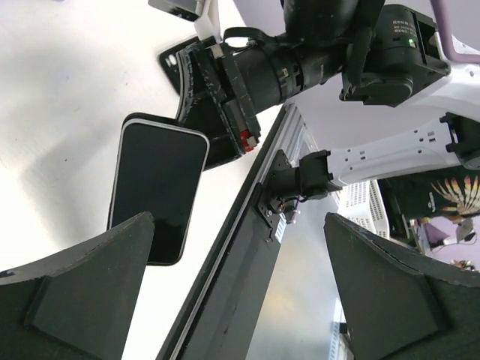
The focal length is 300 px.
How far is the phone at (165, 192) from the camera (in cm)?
26.0
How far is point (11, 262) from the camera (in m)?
0.254
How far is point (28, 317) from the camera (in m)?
0.063
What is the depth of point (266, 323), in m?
0.543
